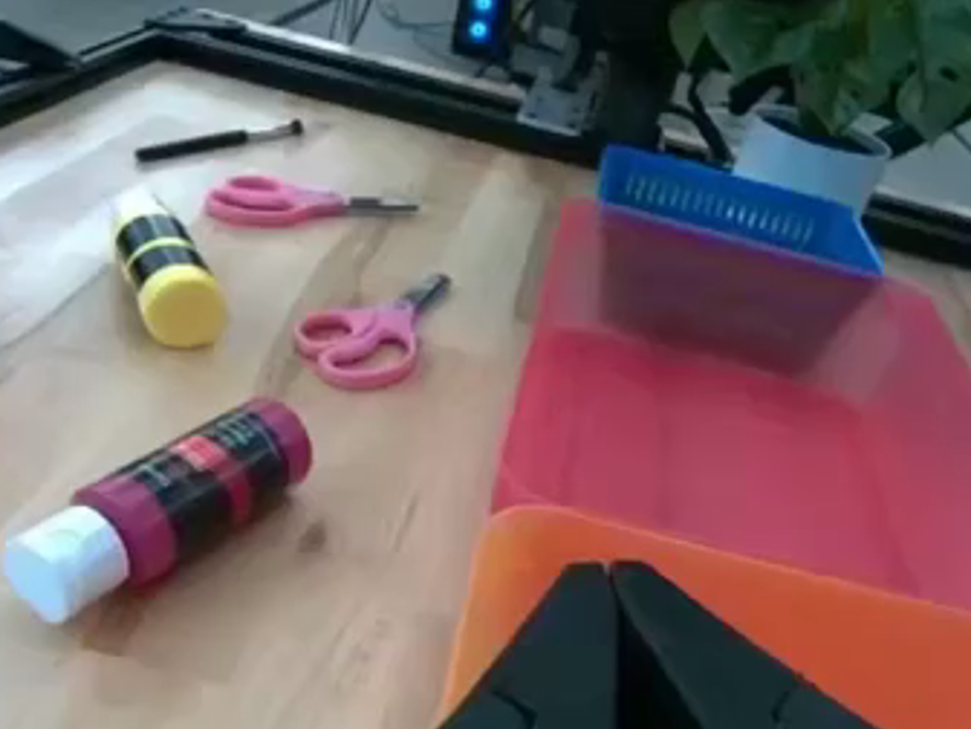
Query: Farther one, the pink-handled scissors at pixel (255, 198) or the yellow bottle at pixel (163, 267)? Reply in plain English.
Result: Comparing the pink-handled scissors at pixel (255, 198) with the yellow bottle at pixel (163, 267), the object at greater depth is the pink-handled scissors.
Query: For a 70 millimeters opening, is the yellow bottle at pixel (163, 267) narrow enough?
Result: Yes
